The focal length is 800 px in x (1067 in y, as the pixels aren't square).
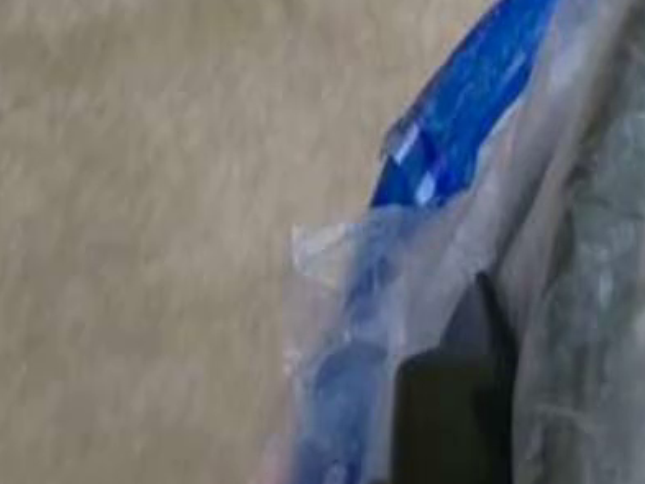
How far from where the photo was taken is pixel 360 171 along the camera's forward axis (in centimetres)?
66.9

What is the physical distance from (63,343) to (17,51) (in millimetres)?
175

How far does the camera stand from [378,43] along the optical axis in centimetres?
72.6

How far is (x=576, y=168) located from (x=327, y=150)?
0.56 metres

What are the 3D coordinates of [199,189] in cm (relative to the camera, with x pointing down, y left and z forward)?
(-2.8, 8.7, 61.2)

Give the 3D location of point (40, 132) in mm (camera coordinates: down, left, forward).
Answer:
(-56, 193, 602)

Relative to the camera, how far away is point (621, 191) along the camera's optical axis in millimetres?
106

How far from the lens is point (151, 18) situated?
663 millimetres

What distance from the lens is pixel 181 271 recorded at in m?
0.58

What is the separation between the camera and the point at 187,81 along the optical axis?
64.8 centimetres

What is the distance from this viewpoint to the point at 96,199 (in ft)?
1.94

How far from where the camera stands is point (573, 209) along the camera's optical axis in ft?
0.35

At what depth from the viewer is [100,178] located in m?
0.60

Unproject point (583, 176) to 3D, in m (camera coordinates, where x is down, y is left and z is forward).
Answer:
(-0.007, -0.036, 0.109)

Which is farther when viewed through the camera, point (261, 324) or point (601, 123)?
point (261, 324)

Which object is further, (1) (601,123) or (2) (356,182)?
(2) (356,182)

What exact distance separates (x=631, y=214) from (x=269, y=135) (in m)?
0.56

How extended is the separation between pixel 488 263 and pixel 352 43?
1.967ft

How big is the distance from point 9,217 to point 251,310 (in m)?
0.16

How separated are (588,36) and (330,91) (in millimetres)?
566
